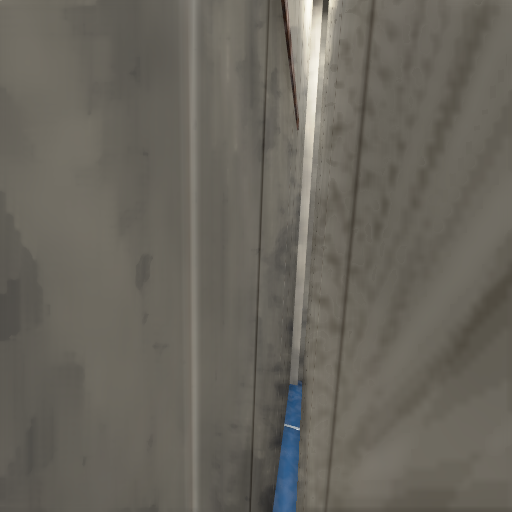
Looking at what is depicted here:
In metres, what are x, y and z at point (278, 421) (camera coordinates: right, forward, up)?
(0.079, 0.697, -0.579)

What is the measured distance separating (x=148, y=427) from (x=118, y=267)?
0.07 metres

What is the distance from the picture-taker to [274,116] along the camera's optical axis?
0.30 meters

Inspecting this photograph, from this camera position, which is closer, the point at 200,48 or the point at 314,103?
the point at 200,48

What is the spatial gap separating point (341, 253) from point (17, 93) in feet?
0.41

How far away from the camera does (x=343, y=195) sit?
11.6 centimetres

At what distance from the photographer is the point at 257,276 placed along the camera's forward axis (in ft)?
0.86

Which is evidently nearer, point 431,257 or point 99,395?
point 431,257

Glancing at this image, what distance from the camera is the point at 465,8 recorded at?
26 mm

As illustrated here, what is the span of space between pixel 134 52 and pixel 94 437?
0.423 ft

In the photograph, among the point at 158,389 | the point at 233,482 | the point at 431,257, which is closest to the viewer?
the point at 431,257

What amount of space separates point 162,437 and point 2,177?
0.12m

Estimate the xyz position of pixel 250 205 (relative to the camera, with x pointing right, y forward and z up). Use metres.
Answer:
(-0.006, 0.211, 0.053)

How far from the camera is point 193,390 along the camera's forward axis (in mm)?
122

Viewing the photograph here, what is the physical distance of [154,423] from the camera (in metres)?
0.09

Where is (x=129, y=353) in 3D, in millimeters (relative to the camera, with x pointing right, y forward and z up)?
(-48, 75, -37)

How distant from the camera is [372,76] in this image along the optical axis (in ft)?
0.23

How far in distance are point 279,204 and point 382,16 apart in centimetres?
33.9

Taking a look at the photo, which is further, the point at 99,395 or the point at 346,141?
the point at 346,141

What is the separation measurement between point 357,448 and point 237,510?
315mm

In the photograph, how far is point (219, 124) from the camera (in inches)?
5.19

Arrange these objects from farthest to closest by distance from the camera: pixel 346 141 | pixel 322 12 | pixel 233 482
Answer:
1. pixel 322 12
2. pixel 233 482
3. pixel 346 141

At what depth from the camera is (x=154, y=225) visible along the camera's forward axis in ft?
0.27
